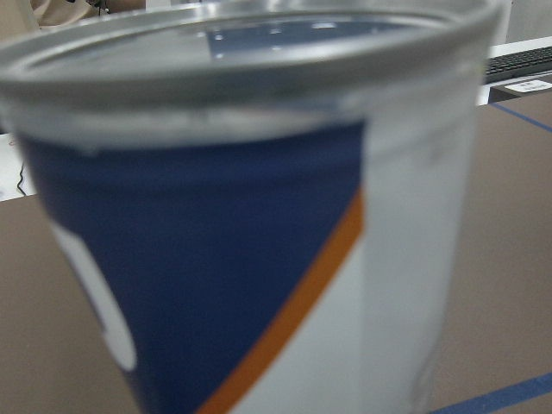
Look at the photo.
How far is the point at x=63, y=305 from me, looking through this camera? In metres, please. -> 0.329m
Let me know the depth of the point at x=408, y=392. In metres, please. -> 0.182m
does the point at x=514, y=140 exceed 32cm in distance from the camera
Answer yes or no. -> yes
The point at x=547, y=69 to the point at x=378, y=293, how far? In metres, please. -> 1.149m
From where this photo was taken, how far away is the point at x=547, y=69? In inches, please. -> 40.9in
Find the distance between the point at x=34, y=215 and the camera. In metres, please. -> 0.465m
